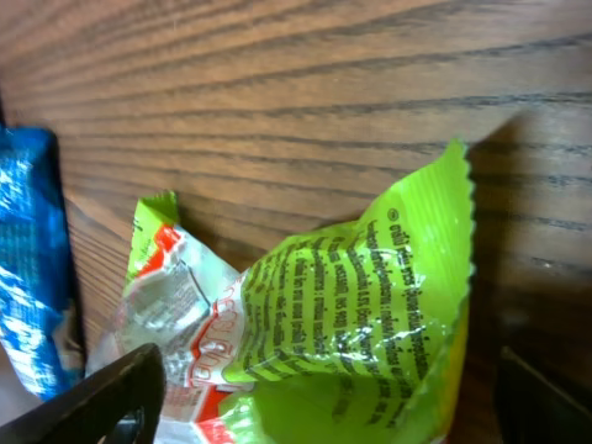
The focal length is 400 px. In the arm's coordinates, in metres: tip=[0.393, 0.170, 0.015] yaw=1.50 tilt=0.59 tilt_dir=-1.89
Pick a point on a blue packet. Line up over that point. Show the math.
Blue packet: at (9, 239)
Going straight down, the gripper lands at: (327, 366)
Error right in the image ≈ -0.209 m
Error up in the image ≈ -0.011 m (measured parallel to the ground, though from here the point appears above the landing spot)
Image right, in the arm's axes = (cos(yaw), sin(yaw)) = (cos(1.50), sin(1.50)) = (0.071, 0.997)
Image up, in the arm's axes = (-sin(yaw), cos(yaw)) = (-0.997, 0.071)
Move = error right * image right + error up * image up = -0.209 * (0.071, 0.997) + (-0.011) * (-0.997, 0.071) = (-0.004, -0.209) m
Target = tip + move = (0.393, 0.170) + (-0.004, -0.209) = (0.389, -0.039) m
Distance to move = sqrt((-0.004)^2 + (-0.209)^2) = 0.209 m
Lined up before the move (within 0.02 m)? 0.209 >= 0.02, so no
